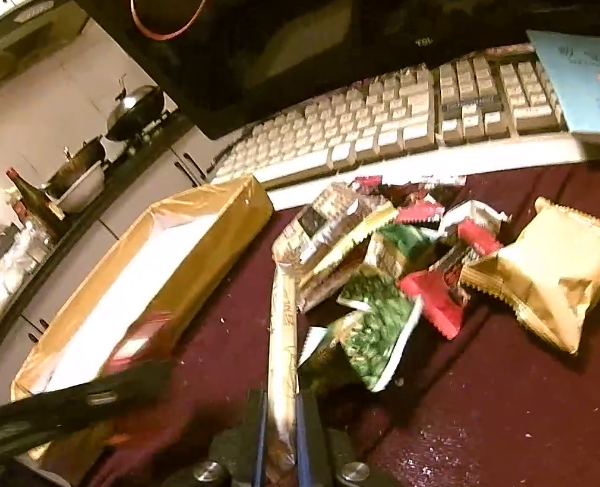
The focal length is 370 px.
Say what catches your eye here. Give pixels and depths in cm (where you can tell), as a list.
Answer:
- gold box (220,237): 30.2 cm
- white keyboard (404,125): 30.3 cm
- gold packet (558,273): 12.1 cm
- long tan snack packet (283,332): 12.6 cm
- blue booklet (594,83)

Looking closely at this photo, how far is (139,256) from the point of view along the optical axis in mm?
468

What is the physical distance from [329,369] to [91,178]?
1.147 metres

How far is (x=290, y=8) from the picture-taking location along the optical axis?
13.86 inches

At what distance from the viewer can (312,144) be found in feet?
1.213

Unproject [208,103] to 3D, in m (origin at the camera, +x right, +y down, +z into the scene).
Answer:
(-0.130, -0.211, 0.502)

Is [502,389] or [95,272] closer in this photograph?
[502,389]

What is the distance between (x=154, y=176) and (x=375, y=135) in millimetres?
1043

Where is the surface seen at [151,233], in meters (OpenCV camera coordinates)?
(-0.207, -0.019, 0.486)

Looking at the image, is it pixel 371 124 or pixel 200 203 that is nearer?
pixel 371 124

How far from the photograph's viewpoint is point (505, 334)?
0.472 feet

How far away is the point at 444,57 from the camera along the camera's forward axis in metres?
0.339

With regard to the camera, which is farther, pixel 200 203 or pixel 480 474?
pixel 200 203

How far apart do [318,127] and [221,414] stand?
0.304 m

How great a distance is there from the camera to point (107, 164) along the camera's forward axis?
1299 millimetres

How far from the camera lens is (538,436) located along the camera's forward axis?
0.333ft

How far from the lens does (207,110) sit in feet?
1.680

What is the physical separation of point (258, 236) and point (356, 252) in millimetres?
163
